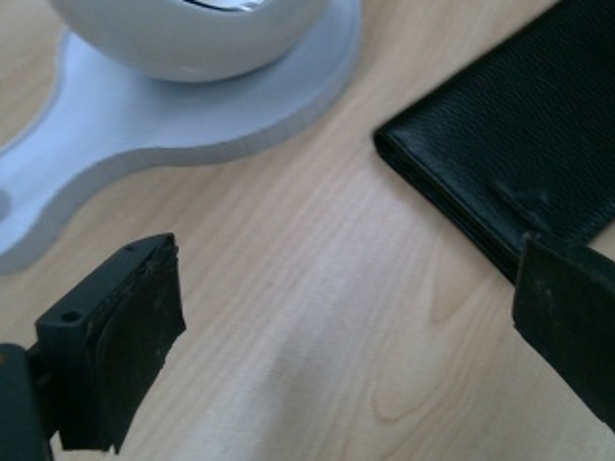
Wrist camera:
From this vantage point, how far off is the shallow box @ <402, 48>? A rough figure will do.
Not in view.
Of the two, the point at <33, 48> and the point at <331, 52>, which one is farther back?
The point at <33, 48>.
